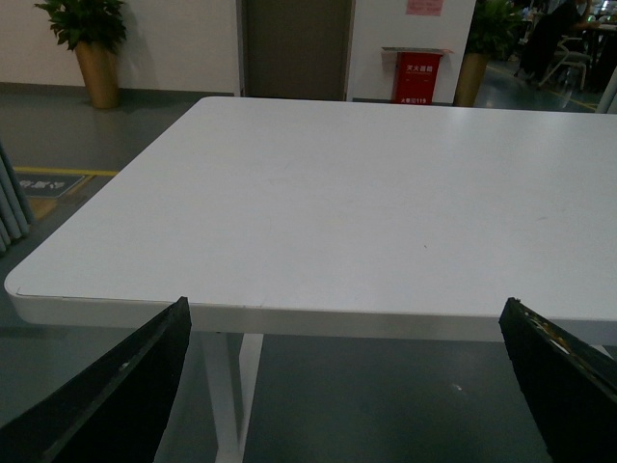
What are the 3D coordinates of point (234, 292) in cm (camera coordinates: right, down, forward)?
(-5.3, 4.0, 27.5)

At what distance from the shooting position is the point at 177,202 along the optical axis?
0.394 meters

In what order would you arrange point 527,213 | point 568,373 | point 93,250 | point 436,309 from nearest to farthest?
point 568,373 → point 436,309 → point 93,250 → point 527,213

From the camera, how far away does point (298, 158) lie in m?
0.511

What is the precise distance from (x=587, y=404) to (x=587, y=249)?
33.2cm

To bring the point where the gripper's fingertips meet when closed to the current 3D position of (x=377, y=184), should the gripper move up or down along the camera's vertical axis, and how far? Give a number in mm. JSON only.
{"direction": "up", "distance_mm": 82}

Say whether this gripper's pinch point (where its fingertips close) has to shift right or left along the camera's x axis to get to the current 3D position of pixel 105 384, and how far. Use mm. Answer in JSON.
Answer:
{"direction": "left", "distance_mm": 46}

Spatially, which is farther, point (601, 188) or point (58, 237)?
point (601, 188)

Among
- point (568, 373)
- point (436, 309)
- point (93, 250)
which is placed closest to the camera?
point (568, 373)

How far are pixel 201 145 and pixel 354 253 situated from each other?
0.329 m

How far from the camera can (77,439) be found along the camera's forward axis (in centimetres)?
5.9

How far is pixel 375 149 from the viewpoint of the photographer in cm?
55.1

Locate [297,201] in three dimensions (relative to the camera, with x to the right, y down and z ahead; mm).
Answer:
(-12, -38, 403)

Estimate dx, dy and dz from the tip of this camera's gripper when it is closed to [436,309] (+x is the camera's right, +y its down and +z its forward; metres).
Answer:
(0.080, 0.029, 0.165)

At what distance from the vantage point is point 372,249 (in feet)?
1.079

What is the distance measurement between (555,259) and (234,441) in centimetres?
61.9

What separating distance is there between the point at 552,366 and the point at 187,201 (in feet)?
1.205

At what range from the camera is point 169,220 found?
36.0 centimetres

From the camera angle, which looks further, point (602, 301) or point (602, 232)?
point (602, 232)

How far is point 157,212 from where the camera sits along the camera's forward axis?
37.2 centimetres

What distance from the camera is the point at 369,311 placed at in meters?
0.263

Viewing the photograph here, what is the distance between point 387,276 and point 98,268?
22.2 centimetres

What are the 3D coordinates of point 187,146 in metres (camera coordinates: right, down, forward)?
(-0.171, -0.128, 0.542)

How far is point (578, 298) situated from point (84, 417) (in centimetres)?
32.4

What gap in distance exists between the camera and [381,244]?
335 mm

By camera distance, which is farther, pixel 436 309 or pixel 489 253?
pixel 489 253

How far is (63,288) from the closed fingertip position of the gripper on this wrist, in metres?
0.253
